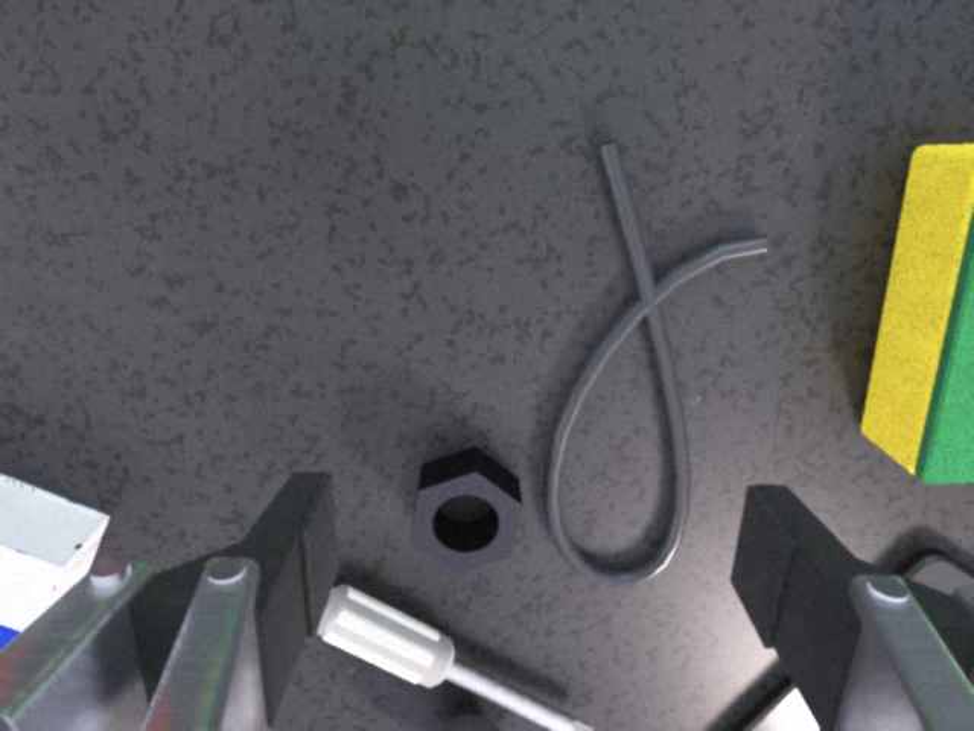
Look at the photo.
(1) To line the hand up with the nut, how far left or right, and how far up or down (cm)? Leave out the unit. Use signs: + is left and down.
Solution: 1.7, 8.3
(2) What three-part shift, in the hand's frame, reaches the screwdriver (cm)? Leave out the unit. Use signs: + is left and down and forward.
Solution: 3.5, 13.2, 10.8
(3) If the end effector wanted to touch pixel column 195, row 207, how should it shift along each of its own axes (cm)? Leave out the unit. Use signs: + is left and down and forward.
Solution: 10.7, -4.1, 12.5
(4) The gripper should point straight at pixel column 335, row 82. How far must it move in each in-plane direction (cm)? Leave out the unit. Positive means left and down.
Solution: 5.8, -7.9
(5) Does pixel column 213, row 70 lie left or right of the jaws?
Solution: left
